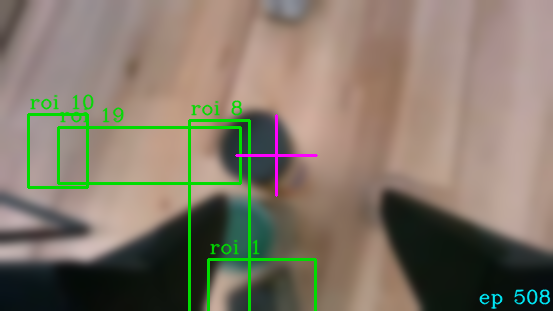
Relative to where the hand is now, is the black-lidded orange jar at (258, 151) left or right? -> Left, as far as I can tell.
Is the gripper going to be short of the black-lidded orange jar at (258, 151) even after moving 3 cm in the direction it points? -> yes
